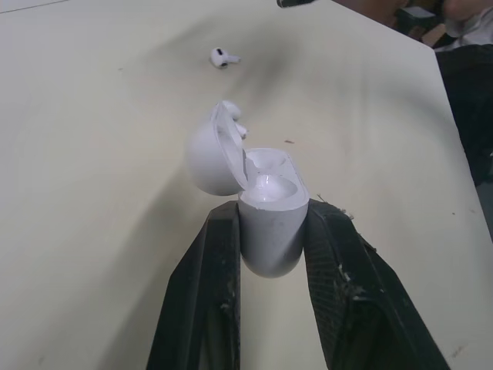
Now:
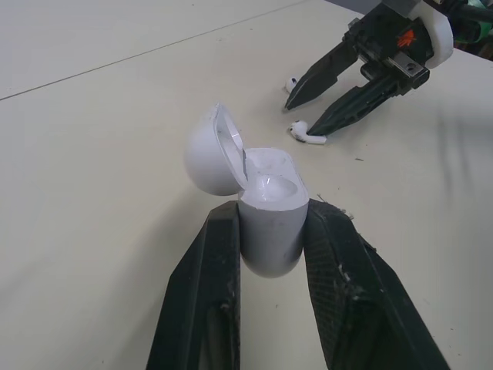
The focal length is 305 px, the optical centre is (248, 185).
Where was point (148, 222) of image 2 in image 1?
[8, 255]
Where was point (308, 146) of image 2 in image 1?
hidden
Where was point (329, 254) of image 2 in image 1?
on the gripper
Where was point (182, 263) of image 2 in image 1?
on the gripper
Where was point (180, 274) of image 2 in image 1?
on the gripper
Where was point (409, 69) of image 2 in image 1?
moved
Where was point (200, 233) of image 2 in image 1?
on the gripper
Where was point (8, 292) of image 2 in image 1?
out of view
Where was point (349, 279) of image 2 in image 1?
on the gripper
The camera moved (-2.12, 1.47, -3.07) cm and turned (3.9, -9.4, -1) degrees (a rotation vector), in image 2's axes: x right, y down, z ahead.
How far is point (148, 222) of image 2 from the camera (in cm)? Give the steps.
Match in image 1: (8, 255)
Lens distortion: small
With the camera's turn undone = (8, 255) rotated by (-3.9, 9.4, 1) degrees = (76, 265)
Disparity in x = 76 - 148 = -72 px
Pixels from centre = 76 - 248 = -172 px
Depth = (focal length * move right - pixels from centre * move ahead) / disparity = (305 * (-2.12) - (-172) * (-3.07)) / (-72) = (-646.6 - 528.04) / (-72) = -1174.64 / (-72) = 16.3 cm
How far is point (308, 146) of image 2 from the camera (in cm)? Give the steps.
Match in image 1: hidden, so can't triangulate
Estimated depth: about 23.6 cm
